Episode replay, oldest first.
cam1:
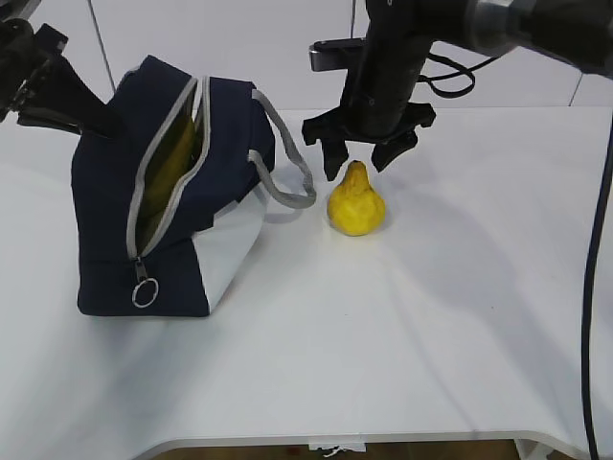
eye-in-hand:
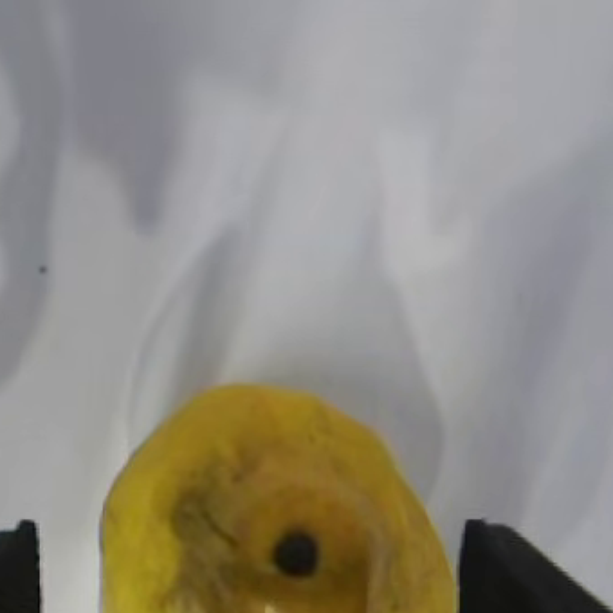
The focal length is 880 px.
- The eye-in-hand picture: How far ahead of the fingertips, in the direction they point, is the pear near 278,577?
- 9 mm.
